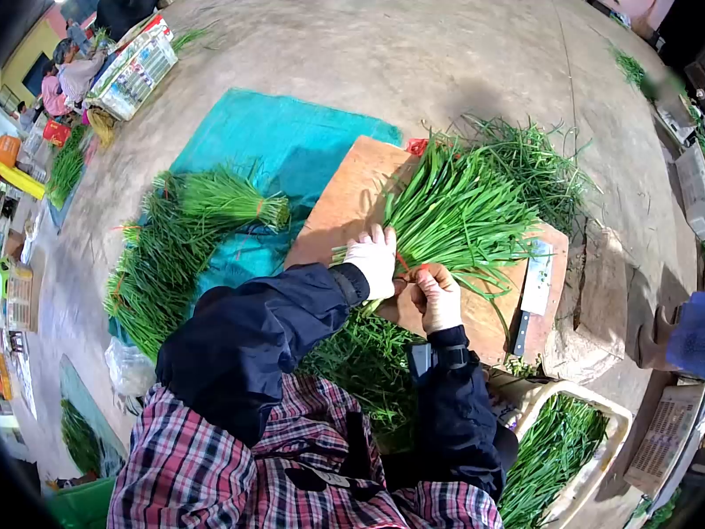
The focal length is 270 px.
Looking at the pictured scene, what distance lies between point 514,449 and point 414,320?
0.33 meters

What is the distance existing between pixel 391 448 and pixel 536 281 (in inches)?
24.99

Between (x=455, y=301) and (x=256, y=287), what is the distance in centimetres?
28.2

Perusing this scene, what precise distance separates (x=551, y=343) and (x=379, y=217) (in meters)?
0.74

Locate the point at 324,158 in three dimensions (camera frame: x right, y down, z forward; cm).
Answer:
(-10.2, -37.7, 91.3)

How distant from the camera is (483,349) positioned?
1.618 feet

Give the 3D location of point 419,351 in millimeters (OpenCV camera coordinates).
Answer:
(94, 126, 367)

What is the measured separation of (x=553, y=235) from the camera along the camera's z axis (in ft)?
1.73

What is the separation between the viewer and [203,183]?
2.779ft

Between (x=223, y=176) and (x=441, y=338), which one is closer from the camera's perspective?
(x=441, y=338)

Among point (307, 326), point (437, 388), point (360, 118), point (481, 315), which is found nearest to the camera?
point (307, 326)

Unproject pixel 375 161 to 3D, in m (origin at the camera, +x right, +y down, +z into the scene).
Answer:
(0.052, -0.235, 0.588)

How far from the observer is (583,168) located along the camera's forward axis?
2.806ft

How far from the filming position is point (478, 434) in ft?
0.90

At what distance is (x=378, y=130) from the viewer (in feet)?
3.03

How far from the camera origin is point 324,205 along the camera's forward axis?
0.57 m

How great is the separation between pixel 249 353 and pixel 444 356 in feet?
0.89

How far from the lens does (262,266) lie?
846mm

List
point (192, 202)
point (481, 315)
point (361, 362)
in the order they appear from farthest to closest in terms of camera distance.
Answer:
1. point (192, 202)
2. point (361, 362)
3. point (481, 315)

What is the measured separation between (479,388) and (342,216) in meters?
0.42

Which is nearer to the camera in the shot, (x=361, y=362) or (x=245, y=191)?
(x=361, y=362)

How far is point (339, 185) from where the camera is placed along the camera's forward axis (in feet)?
1.88
